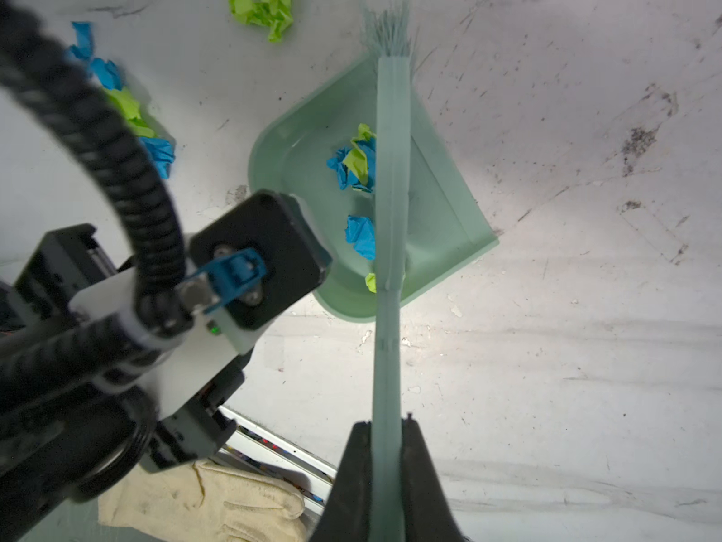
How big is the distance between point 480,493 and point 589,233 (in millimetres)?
222

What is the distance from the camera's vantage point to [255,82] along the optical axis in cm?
22.5

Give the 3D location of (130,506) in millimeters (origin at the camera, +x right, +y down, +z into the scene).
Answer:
(-259, 249, 372)

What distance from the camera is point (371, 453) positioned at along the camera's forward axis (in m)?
0.08

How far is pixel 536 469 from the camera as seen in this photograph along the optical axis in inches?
9.69

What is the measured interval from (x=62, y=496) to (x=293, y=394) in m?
0.18

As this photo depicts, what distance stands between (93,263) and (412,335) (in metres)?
0.19

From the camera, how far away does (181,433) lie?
13.8cm

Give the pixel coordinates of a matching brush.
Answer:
(392, 187)

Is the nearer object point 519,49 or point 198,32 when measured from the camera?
point 519,49

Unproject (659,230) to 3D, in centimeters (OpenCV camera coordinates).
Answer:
(19.4, -2.5, 18.4)

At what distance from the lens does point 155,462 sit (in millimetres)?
156

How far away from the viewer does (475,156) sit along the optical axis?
7.88 inches

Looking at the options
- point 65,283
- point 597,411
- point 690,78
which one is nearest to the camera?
point 65,283

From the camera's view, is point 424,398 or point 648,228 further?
point 424,398

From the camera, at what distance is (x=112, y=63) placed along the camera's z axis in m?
0.24

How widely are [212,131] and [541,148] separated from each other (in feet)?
0.79

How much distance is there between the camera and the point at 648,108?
0.17 metres
